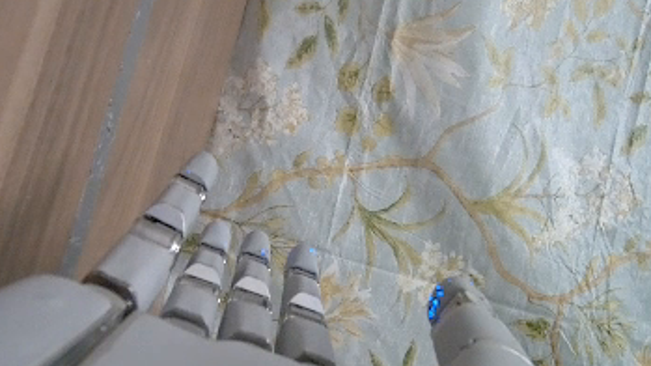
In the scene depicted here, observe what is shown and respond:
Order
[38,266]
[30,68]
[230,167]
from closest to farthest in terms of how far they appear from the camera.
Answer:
[30,68]
[38,266]
[230,167]

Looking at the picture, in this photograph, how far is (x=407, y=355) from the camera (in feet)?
1.697

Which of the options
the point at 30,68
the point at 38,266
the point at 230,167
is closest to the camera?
the point at 30,68

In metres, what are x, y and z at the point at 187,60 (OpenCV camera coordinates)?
(-0.120, -0.094, 0.360)

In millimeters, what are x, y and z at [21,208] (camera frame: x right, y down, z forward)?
(-135, 10, 170)

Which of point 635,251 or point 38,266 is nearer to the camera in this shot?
point 38,266

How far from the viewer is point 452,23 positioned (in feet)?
1.784

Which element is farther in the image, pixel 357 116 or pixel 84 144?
pixel 357 116

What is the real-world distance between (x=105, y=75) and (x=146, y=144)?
8.6 cm

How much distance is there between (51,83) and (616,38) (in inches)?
25.60

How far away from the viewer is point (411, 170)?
0.530 m

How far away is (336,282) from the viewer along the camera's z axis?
0.511 metres

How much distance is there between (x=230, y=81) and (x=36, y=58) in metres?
0.375

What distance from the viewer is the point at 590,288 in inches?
22.03

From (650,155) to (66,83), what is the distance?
671 millimetres

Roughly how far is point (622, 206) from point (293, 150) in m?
0.428

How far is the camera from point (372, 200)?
52.3 cm

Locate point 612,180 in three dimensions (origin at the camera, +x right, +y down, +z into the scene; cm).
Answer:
(36.2, 0.3, 58.1)

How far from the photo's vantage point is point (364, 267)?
0.517 meters

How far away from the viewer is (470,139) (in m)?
0.539

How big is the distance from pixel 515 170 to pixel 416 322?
0.692 feet

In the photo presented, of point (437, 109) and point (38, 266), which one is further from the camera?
point (437, 109)

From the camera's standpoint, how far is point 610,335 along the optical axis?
1.839 feet
